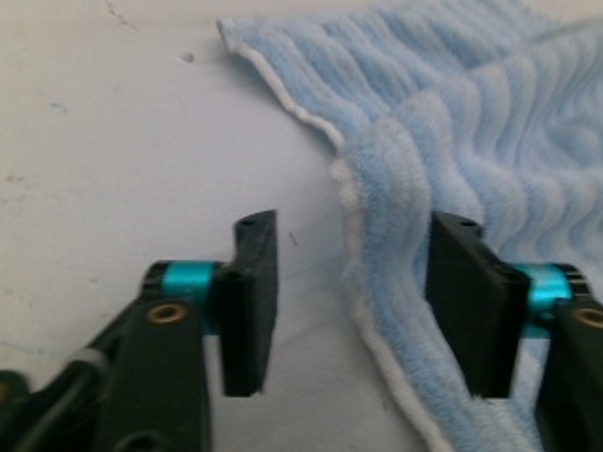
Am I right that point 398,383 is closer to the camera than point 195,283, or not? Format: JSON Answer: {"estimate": false}
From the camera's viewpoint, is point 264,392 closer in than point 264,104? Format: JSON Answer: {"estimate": true}
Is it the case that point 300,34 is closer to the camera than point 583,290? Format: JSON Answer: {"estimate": false}
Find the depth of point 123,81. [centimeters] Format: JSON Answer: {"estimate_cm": 16.5}
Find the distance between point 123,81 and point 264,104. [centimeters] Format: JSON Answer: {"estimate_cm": 5.7}
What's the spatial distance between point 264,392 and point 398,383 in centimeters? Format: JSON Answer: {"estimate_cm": 3.8}
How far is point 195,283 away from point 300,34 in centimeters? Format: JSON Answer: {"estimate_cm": 15.2}
